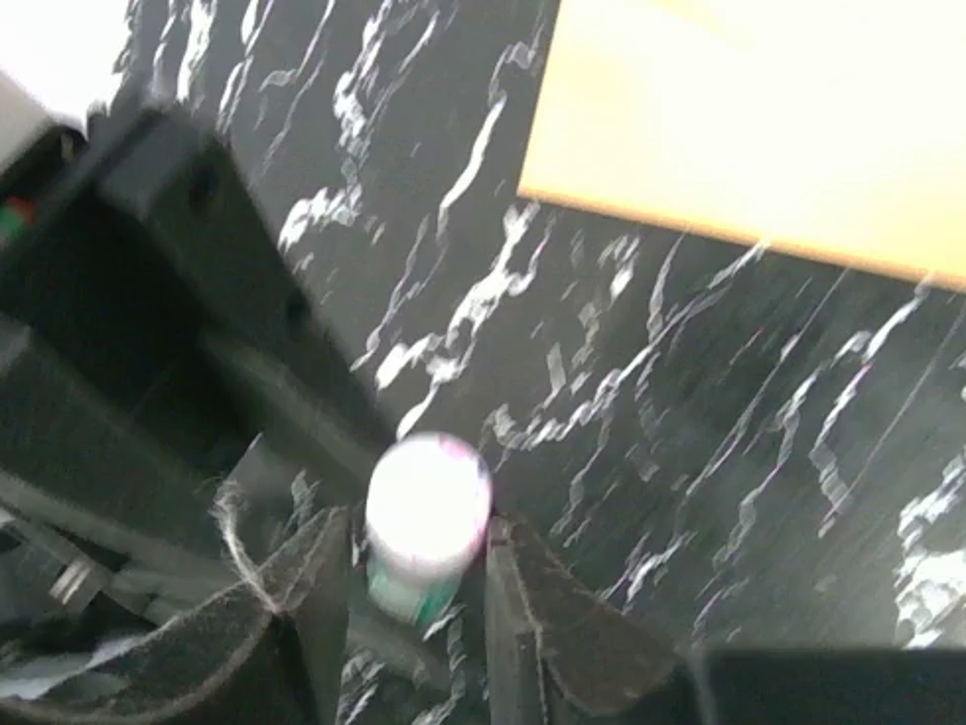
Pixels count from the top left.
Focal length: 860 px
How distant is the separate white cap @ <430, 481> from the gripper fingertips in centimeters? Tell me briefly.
It measures 1.5 centimetres.

